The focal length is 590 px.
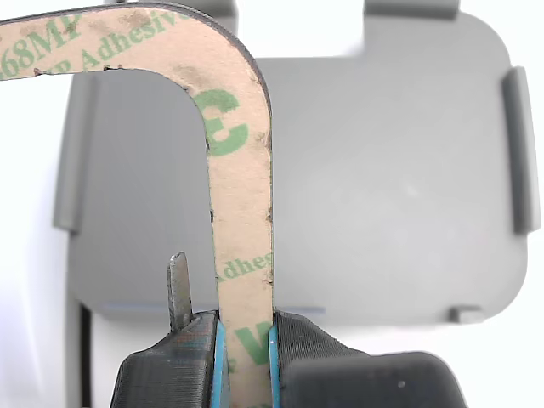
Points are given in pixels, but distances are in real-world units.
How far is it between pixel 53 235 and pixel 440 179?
0.709ft

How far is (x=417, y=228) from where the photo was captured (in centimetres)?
29.1

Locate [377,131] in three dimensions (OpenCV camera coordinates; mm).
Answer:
(50, -45, 302)

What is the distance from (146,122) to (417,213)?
0.156 meters

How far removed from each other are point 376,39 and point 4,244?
0.248 meters

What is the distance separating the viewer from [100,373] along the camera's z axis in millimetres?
319

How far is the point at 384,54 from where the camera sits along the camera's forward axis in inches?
12.06

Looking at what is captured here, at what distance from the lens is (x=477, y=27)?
0.999ft

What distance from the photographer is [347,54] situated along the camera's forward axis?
1.014 ft

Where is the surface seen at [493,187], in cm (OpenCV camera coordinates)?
(11.2, -1.6, 29.1)

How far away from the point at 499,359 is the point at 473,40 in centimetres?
18.2

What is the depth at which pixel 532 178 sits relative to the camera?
0.272 m

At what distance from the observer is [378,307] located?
28.5 cm

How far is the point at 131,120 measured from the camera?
320 mm

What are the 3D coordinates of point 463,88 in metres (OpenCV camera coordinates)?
(0.100, -0.071, 0.301)

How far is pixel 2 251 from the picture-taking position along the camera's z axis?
316 mm

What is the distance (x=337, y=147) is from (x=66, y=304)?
0.174 meters
